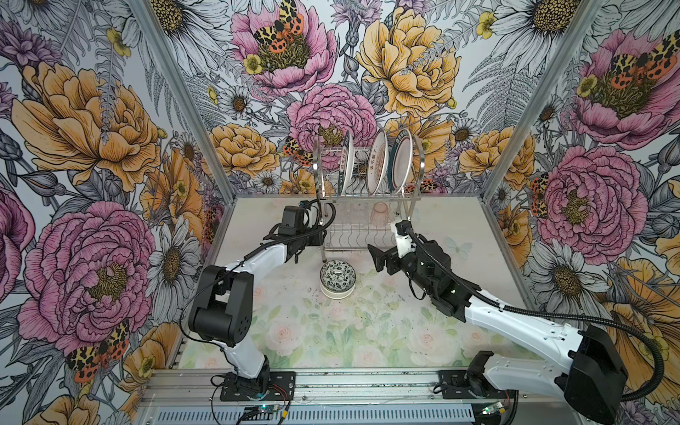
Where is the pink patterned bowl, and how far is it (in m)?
(336, 275), 0.924 m
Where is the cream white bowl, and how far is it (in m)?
(344, 294), 0.854 m
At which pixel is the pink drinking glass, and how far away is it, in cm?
(379, 215), 102.6 cm
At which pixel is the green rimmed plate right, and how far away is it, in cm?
(401, 158), 90.6 cm
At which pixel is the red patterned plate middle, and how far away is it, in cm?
(375, 158), 90.2 cm
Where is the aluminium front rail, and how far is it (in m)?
(314, 385), 0.766 m
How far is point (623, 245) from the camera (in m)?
0.662
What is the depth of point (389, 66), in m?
0.876
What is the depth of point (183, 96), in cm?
90.0
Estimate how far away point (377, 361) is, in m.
0.804
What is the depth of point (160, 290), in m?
0.814
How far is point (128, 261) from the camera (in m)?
0.695
